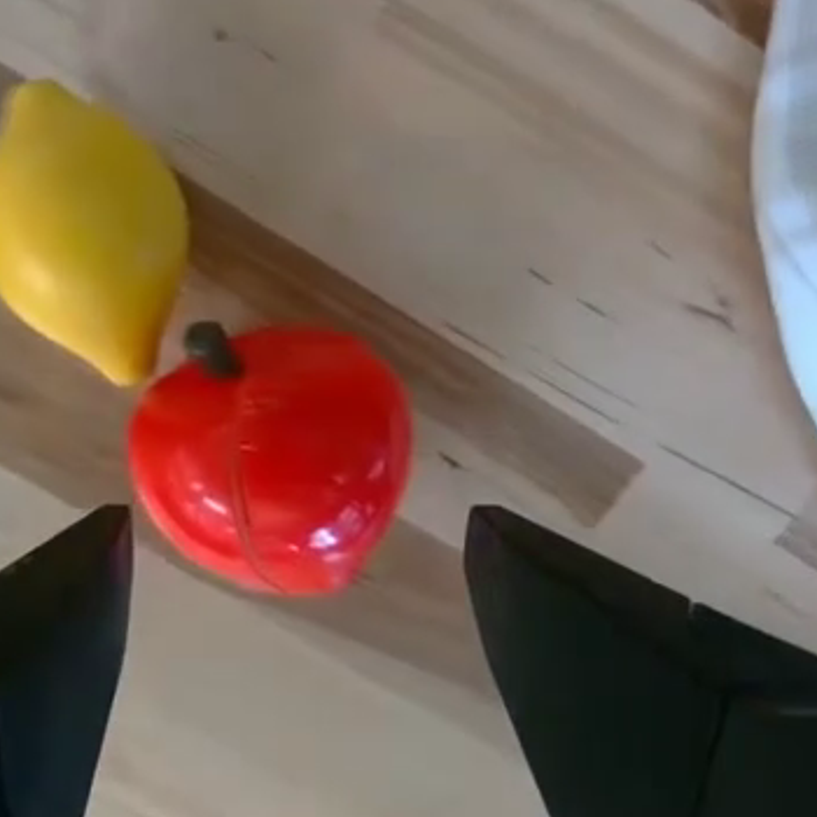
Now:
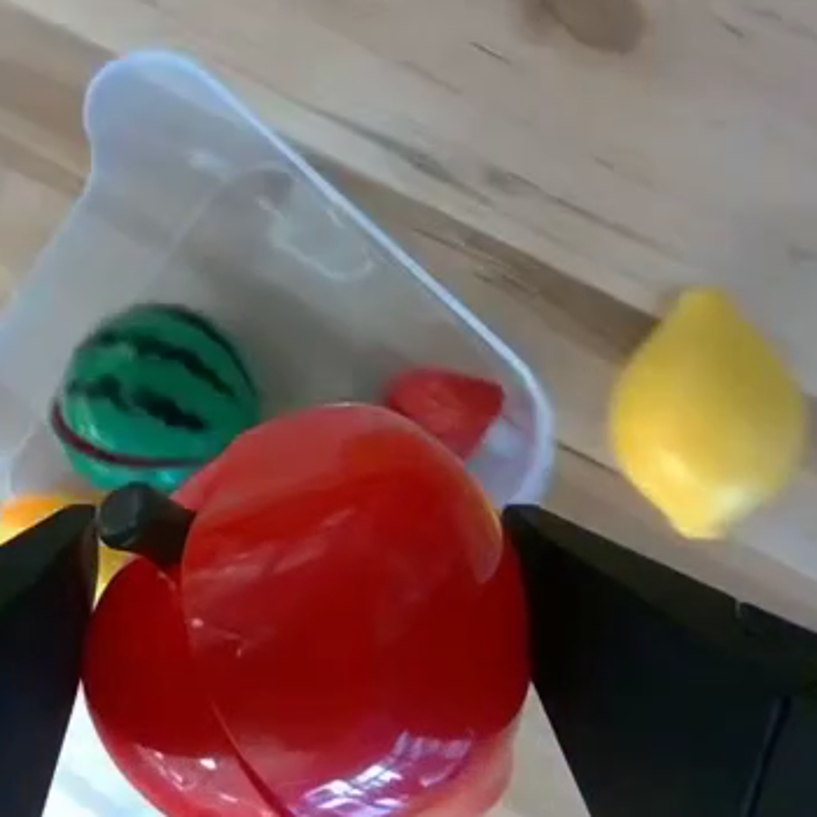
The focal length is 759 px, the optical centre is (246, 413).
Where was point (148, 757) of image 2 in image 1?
moved
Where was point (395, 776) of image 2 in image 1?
moved
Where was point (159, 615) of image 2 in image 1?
moved
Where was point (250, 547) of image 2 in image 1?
moved
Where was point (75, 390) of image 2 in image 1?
out of view
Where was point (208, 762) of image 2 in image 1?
moved
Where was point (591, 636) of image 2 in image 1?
on the gripper
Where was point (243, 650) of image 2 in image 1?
moved
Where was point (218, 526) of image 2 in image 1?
moved
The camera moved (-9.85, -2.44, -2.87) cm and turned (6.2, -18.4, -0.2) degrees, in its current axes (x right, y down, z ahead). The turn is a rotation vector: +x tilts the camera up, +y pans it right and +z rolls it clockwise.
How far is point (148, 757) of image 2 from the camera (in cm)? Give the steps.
Match in image 1: it moved, so can't triangulate
Estimated depth ≈ 8.7 cm
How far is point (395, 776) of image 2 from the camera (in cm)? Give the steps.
Match in image 1: it moved, so can't triangulate
Estimated depth ≈ 8.3 cm
